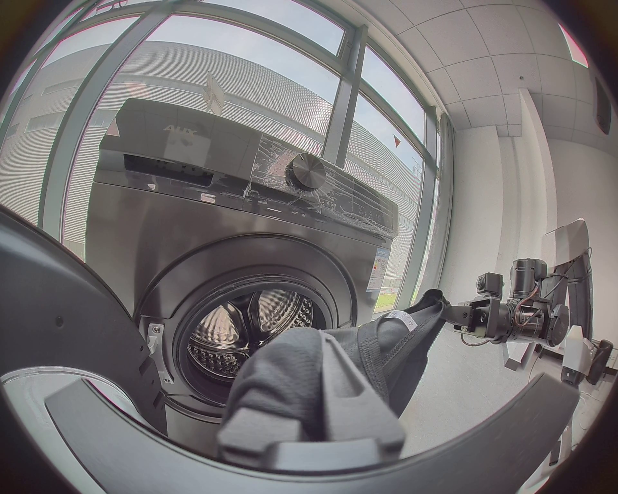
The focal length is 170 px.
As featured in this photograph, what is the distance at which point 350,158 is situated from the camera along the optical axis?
3.381ft

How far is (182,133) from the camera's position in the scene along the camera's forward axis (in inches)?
5.92

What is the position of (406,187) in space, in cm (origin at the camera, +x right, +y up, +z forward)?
(100.9, 61.1, 154.0)

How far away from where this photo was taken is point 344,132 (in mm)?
890

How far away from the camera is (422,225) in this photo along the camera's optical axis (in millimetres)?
1748

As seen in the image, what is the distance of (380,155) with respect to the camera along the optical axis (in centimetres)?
123.9

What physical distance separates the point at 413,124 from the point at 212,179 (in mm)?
2329

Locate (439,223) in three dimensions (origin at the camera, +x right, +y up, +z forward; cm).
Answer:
(158.3, 27.9, 170.7)

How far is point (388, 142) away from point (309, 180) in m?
1.541

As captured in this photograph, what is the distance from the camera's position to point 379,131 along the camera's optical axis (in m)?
1.203

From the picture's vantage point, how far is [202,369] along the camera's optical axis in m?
0.271

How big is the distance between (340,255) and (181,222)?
0.866 ft

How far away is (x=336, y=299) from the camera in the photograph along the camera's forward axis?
34.7cm

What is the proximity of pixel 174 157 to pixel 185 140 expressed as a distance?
0.086ft

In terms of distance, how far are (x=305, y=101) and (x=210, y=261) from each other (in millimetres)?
1171

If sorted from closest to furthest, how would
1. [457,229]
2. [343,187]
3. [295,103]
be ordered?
[343,187] < [295,103] < [457,229]

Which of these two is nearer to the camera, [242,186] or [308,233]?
[242,186]

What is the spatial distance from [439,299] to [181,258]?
30.8 centimetres

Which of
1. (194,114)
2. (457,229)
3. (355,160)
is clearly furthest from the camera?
(457,229)

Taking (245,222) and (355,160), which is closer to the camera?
(245,222)

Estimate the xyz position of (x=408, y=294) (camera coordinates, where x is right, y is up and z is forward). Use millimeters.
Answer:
(1193, -571, 1779)

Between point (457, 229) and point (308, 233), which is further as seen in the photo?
point (457, 229)

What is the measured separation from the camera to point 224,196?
19.6cm
